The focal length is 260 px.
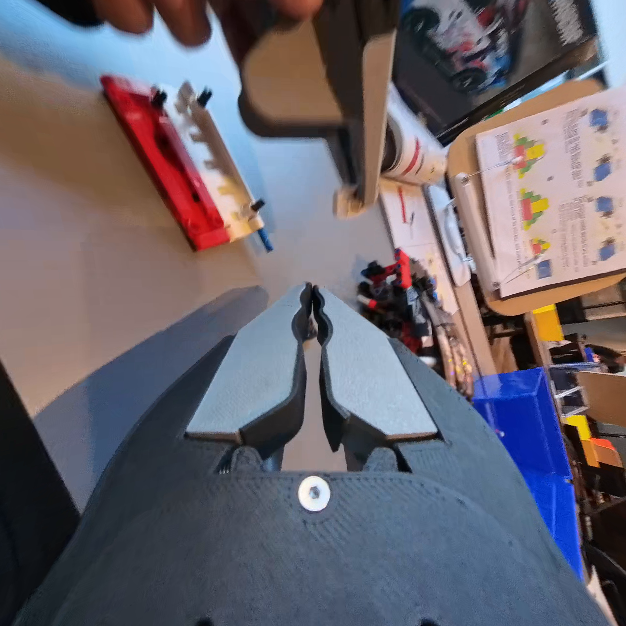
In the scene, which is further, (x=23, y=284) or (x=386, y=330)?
(x=386, y=330)

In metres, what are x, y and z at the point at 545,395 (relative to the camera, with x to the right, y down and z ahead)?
(0.457, 0.162, 0.516)

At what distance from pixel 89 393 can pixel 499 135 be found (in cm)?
60.5

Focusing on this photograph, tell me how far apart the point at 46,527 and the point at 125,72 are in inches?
8.07

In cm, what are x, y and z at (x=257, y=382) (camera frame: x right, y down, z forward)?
(-1.7, 2.1, 7.8)

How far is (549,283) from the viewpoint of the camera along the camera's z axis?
0.47 meters

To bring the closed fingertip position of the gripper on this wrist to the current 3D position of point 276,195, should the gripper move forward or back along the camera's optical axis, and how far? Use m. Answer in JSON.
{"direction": "forward", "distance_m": 0.053}

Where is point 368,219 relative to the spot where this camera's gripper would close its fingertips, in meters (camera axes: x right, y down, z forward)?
(0.067, -0.098, 0.163)

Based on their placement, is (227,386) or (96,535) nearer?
(96,535)

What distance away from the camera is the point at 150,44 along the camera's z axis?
0.15 metres

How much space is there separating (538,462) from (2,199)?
78.5cm

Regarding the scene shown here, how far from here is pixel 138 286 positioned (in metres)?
0.12

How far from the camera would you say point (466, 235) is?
18.75 inches

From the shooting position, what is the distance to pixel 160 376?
123 millimetres

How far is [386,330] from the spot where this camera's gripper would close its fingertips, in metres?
0.13

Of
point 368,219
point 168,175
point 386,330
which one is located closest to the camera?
point 168,175

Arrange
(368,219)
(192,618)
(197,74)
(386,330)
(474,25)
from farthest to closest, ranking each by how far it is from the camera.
(474,25) > (368,219) > (386,330) > (197,74) > (192,618)

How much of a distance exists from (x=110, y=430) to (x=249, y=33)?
17.9 cm

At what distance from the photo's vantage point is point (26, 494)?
86 millimetres

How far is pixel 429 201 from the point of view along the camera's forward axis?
0.53 m

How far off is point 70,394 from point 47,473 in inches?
1.04

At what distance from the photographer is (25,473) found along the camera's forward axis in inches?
3.43

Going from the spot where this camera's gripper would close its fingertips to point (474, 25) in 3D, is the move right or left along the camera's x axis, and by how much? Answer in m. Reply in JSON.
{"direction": "right", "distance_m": 0.273}

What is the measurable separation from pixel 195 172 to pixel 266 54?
0.238 ft

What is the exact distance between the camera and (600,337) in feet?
15.60

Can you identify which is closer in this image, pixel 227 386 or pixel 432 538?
pixel 432 538

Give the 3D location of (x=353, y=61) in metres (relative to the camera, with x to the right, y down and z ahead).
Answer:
(0.015, -0.095, 0.100)
